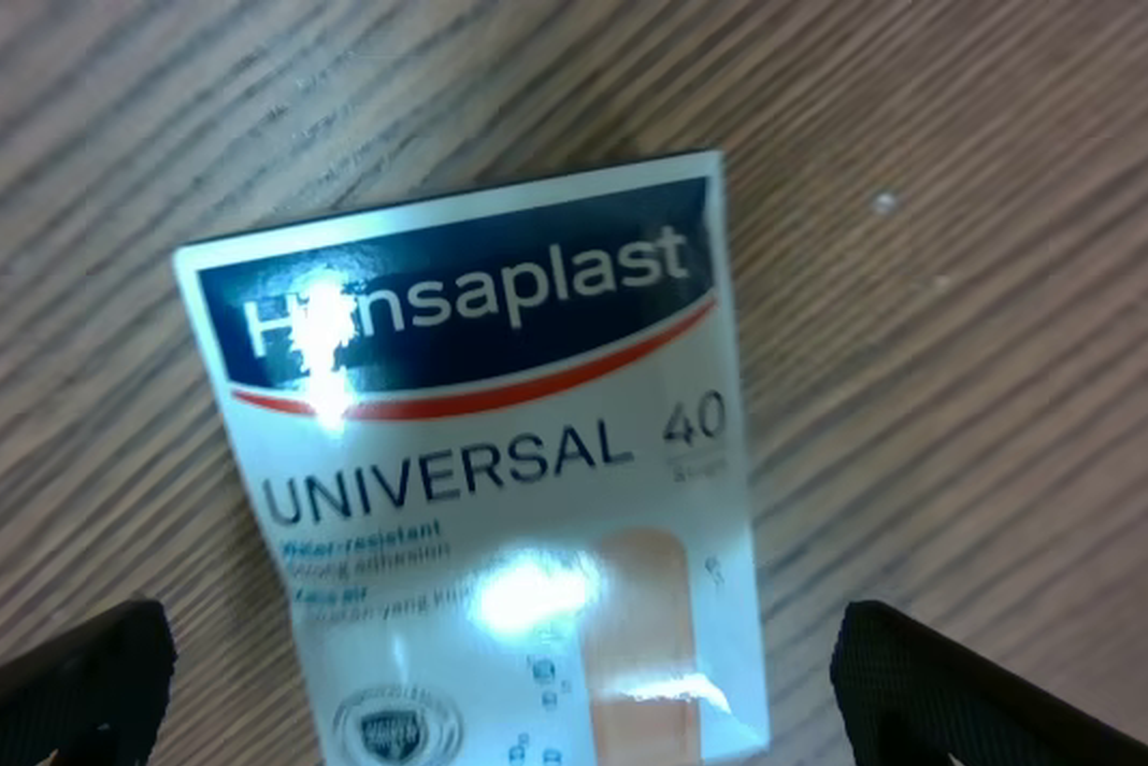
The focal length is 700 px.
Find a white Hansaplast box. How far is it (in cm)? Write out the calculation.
Position in the image: (467, 345)
Edges: (264, 536), (743, 451)
Apparent span = sqrt((743 - 264)^2 + (536 - 451)^2) = 486 px
Actual span: about 7.5 cm
Depth = focal length * actual span / apparent span = 700 * 7.5 / 486 = 10.8 cm
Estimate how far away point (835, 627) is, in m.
0.161
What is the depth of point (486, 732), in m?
0.116
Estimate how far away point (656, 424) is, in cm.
10.4
